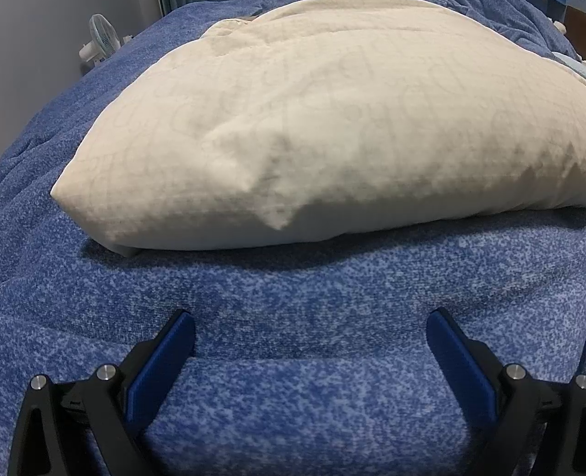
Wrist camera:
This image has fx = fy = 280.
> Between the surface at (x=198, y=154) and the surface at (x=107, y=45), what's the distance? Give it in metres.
approx. 1.936 metres
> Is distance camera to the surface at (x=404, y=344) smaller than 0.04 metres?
no
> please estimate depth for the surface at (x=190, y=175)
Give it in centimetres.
approx. 9.3 centimetres
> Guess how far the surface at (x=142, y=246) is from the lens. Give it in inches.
approx. 4.4 inches
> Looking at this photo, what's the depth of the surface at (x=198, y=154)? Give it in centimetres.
approx. 9.4 centimetres
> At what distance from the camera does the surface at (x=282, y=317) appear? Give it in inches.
approx. 4.1 inches
